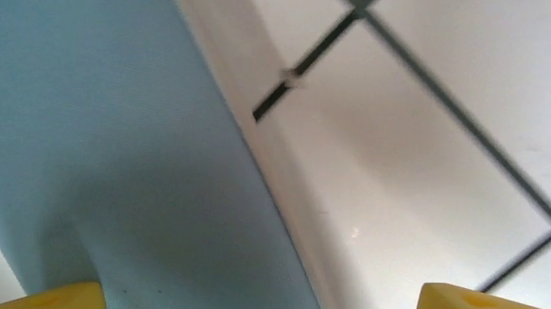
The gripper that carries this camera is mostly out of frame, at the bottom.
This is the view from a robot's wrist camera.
> Exercise: find the lateral displacement from the fingertips to the pale blue case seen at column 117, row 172. Use a full sentence.
The left/right gap between the gripper fingers and the pale blue case measures 3.6 centimeters to the left.
